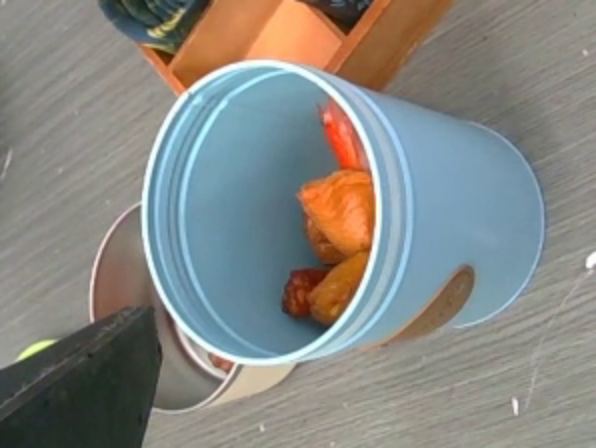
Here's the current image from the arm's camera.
Tell me how far into the scene the spot at column 79, row 117 sits, measured from the camera.
[a] 103.0 inches
[b] 47.8 inches
[c] 22.2 inches
c
Checking: how far is the spot at column 361, row 37 from my camera right now?
[a] 3.8 inches
[b] 1.9 inches
[c] 7.4 inches
[d] 14.7 inches
d
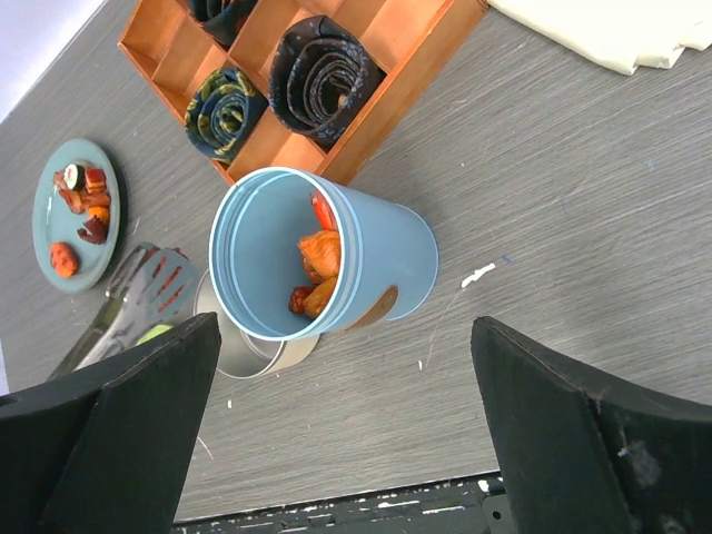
Tell me how far into the scene the spot at column 403, row 249 sits, measured from the camera.
[a] 12.0 inches
[b] 19.9 inches
a
Checking: how far is the spot at column 596, row 343 from my camera right now?
[a] 7.6 inches
[b] 4.7 inches
[c] 19.7 inches
[d] 12.2 inches
d
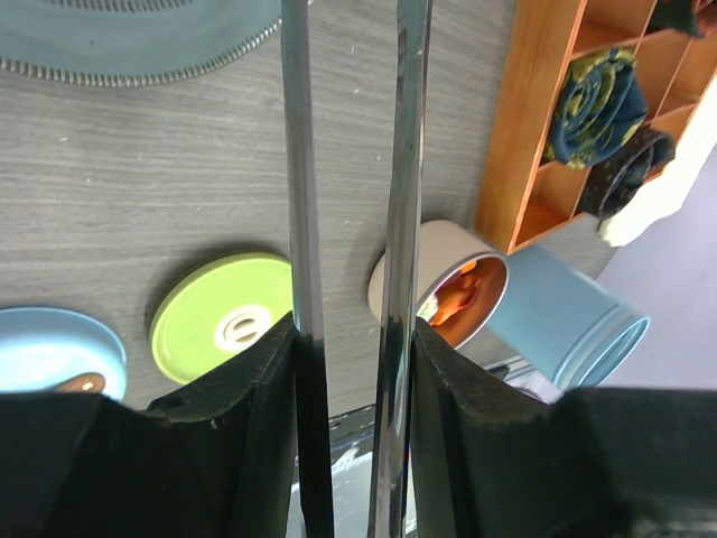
Tell me how far into the scene the spot at column 356, row 80 sits, measured from the camera.
[a] 10.5 inches
[b] 19.9 inches
[c] 5.5 inches
a
Checking: how far is the spot at column 329, row 70 from my camera right now?
[a] 40.7 inches
[b] 9.9 inches
[c] 82.2 inches
[d] 20.1 inches
b
